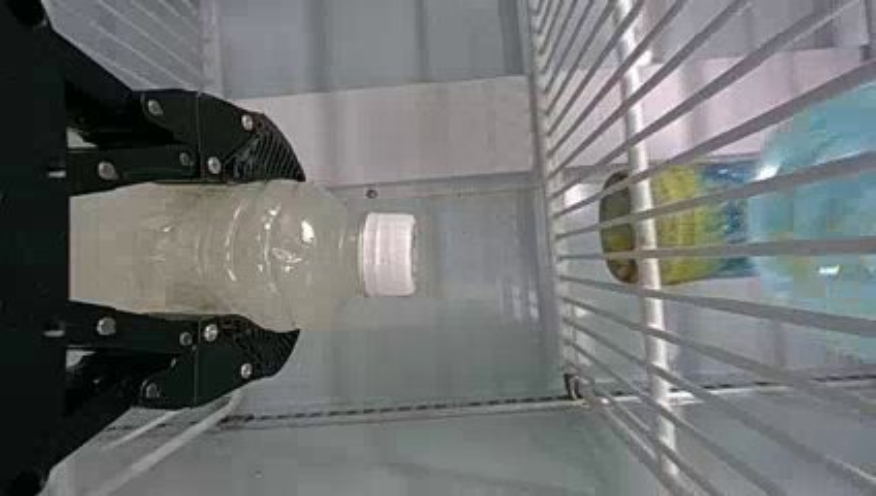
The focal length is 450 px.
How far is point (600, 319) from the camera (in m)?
0.389
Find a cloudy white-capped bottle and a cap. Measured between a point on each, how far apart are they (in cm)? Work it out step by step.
Cloudy white-capped bottle: pixel (238, 249), depth ≈ 13.9 cm
Cap: pixel (389, 255), depth ≈ 15.2 cm
Offset in the image plane ≈ 4.5 cm
Depth offset = 15.2 − 13.9 = 1.3 cm
Distance = √(offset in the image plane² + depth offset²) = √(4.5² + 1.3²) = 4.7 cm
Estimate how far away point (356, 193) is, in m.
0.396
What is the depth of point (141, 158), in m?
0.116
